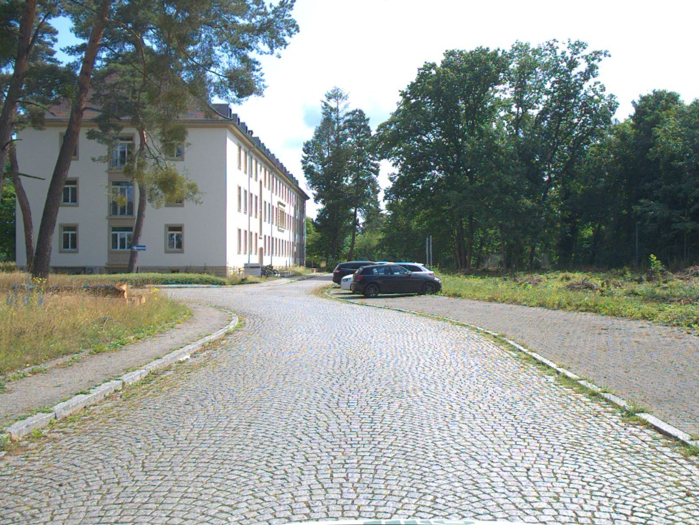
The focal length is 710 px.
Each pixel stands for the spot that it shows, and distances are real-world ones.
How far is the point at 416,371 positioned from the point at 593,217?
236 ft

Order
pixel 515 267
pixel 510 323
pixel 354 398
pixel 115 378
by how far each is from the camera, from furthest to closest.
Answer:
pixel 515 267 > pixel 510 323 > pixel 115 378 > pixel 354 398

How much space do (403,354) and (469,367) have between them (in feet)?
5.25

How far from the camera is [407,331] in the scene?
1597 centimetres

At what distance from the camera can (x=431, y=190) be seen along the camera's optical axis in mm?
75788

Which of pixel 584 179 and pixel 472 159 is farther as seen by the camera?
pixel 584 179

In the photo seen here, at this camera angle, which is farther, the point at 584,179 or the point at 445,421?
the point at 584,179

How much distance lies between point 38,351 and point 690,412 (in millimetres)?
8839

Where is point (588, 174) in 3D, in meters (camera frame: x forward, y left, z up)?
(77.26, -26.58, 9.33)

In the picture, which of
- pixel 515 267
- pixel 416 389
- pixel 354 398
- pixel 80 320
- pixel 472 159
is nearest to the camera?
pixel 354 398

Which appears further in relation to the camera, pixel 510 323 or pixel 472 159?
pixel 472 159

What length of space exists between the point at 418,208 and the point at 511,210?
11.7 m

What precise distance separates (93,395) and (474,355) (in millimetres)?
6295

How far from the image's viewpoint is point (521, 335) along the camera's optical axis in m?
15.6

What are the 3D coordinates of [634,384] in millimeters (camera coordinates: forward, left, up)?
(9119, -3741, -1524)

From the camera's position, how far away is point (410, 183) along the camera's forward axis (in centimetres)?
7666

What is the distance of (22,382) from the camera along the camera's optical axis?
8964 millimetres

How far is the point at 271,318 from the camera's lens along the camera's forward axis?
2009 cm

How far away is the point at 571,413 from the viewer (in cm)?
743

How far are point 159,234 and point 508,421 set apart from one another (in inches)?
2095

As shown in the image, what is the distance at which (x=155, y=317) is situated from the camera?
52.4 feet

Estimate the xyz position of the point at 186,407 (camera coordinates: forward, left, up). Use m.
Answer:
(7.69, 1.75, -1.48)

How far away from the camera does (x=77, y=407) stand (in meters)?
7.81
